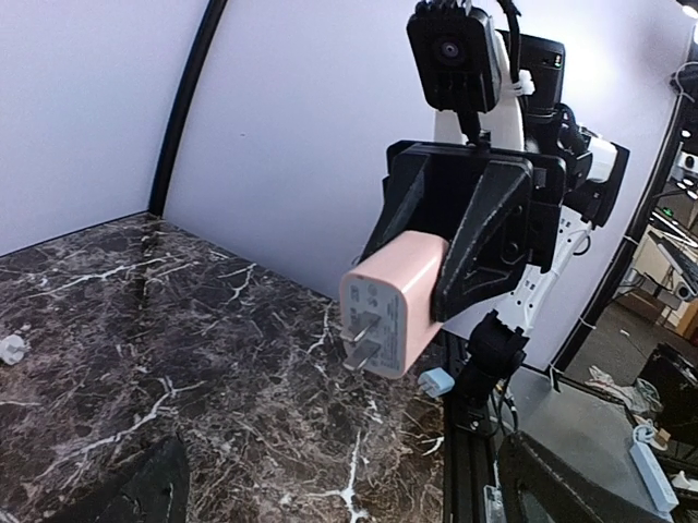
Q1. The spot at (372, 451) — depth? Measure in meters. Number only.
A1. 0.403

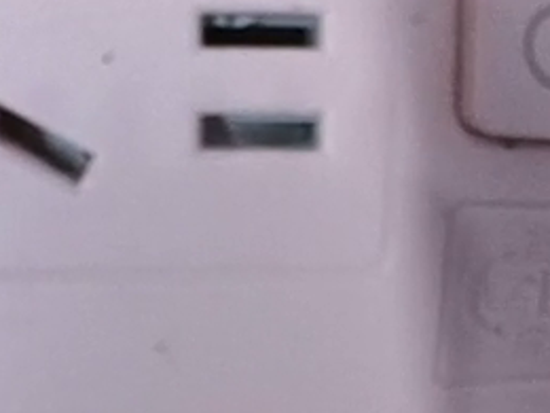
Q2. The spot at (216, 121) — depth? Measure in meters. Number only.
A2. 0.044

